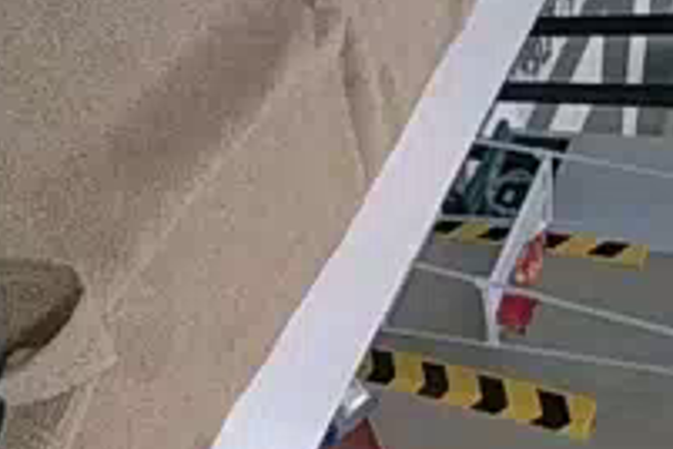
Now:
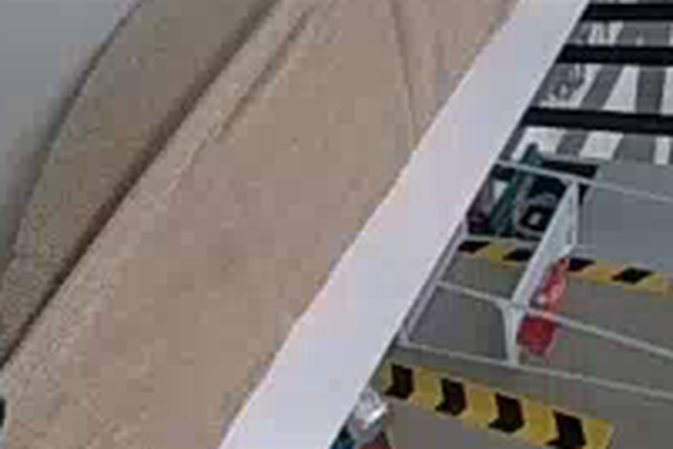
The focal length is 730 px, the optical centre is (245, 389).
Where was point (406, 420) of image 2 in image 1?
[389, 406]
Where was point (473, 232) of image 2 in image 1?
[448, 213]
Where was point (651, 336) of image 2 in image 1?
[630, 309]
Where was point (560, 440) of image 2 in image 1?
[545, 419]
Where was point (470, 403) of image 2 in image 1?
[452, 386]
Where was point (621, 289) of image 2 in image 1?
[597, 263]
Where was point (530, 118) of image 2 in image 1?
[501, 95]
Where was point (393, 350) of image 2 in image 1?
[374, 341]
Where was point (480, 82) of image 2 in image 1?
[458, 48]
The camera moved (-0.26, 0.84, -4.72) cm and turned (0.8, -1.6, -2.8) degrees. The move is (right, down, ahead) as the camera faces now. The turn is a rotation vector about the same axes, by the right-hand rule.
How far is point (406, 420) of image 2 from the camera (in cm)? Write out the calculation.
In image 1: (389, 406)
Lens distortion: small
Without the rotation = (389, 406) rotated by (-0.8, 1.6, 2.8) degrees = (409, 424)
Disparity in y = 424 - 420 = 4 px, too small to triangulate
Depth ~ 266.8 cm
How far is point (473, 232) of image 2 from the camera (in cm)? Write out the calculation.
In image 1: (448, 213)
Lens distortion: small
Without the rotation = (448, 213) rotated by (-0.8, 1.6, 2.8) degrees = (478, 233)
Disparity in x = 478 - 473 = 5 px, too small to triangulate
Depth ~ 281.1 cm
